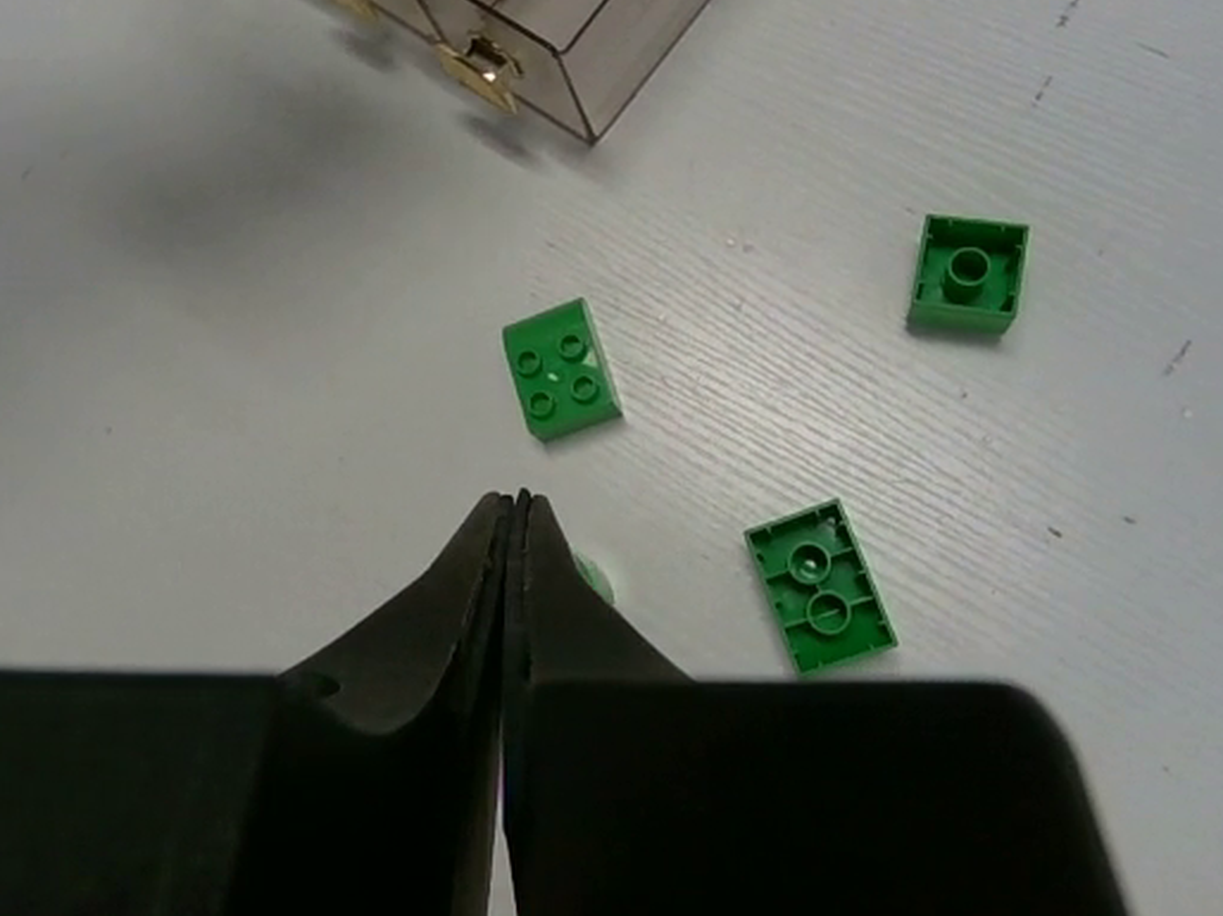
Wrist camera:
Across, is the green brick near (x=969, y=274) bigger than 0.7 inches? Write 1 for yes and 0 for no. 1
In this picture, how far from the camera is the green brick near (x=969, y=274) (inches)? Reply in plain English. 12.1 inches from the camera.
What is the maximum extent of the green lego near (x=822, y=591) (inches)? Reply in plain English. 1.8 inches end to end.
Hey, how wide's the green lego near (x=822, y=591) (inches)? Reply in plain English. Around 1.2 inches, I'd say.
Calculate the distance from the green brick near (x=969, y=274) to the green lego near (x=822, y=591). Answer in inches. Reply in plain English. Roughly 4.6 inches in a straight line.
